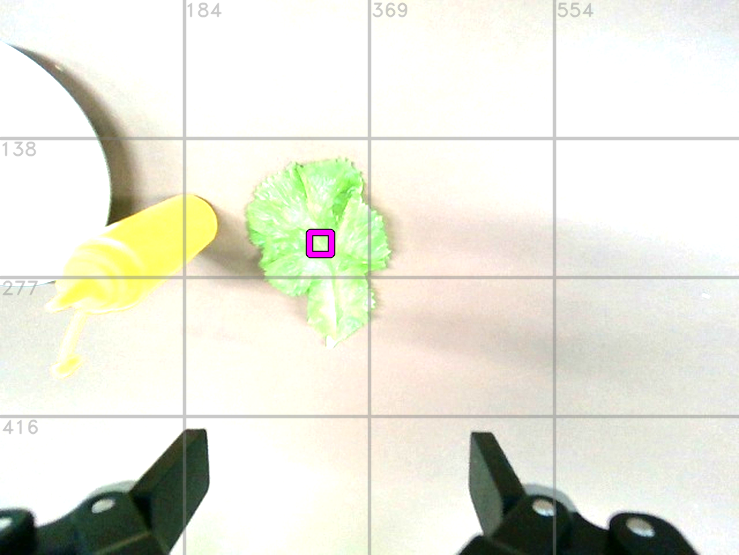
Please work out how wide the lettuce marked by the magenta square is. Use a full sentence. A grasp on the lettuce marked by the magenta square requires a jaw opening of about 4.4 inches.
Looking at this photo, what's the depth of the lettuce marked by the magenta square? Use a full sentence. Looking through the camera, the lettuce marked by the magenta square is about 14.9 inches away.
